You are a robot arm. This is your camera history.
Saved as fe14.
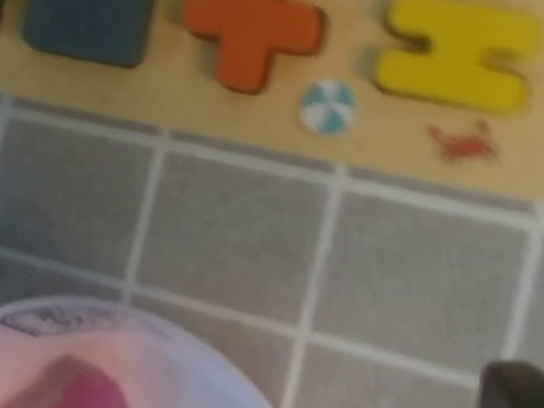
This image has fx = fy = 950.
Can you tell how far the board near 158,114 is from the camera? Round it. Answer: That's 25 centimetres.
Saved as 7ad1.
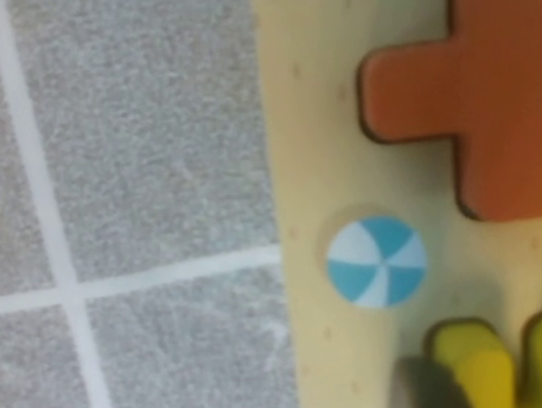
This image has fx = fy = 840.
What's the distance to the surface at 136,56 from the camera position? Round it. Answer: It's 12 centimetres away.
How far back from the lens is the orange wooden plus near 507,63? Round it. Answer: The depth is 10 centimetres.
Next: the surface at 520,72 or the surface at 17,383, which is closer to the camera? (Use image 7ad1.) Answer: The surface at 520,72 is closer to the camera.
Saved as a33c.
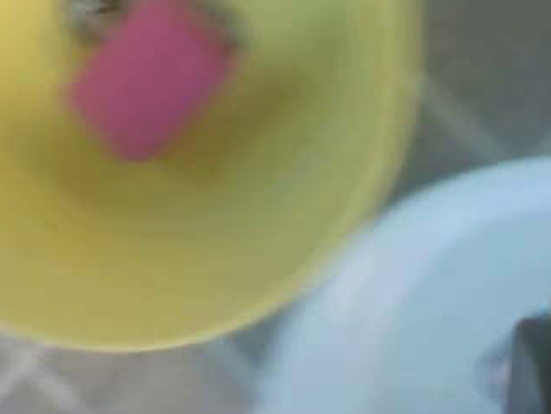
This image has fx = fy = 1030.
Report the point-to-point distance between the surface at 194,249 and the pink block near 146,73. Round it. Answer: It comes to 4 centimetres.
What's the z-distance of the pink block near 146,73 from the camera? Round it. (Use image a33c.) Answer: The camera is 21 centimetres from the pink block near 146,73.
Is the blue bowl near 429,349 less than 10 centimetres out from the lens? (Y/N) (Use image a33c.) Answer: N
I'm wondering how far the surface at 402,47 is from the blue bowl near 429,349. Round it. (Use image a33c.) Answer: I'd say 7 centimetres.
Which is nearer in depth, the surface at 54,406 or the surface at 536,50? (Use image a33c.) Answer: The surface at 536,50 sits closer.
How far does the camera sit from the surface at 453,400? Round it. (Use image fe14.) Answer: Maybe 23 centimetres.
